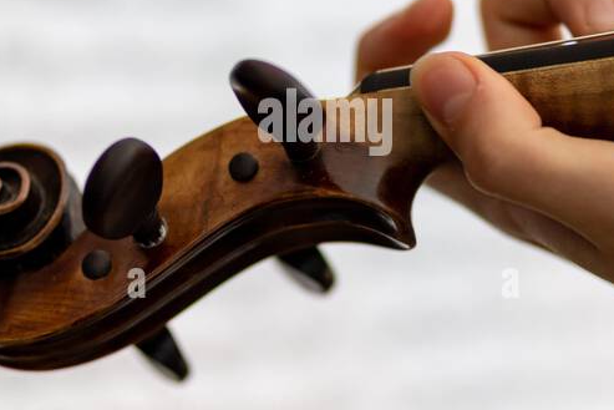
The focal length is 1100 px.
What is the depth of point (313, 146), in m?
0.239
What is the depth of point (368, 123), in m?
0.242
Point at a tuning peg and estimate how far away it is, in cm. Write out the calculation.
Location: (125, 193)
Edge pixels: (125, 140), (126, 236)
Span in the image = √((126 − 125)² + (236 − 140)²) = 96 px
True span ≈ 1.9 cm
Depth = focal length × true span / span in the image = 1100 × 1.9 / 96 = 21.8 cm
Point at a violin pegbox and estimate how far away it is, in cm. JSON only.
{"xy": [151, 231], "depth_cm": 23.9}
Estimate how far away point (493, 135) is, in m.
0.214
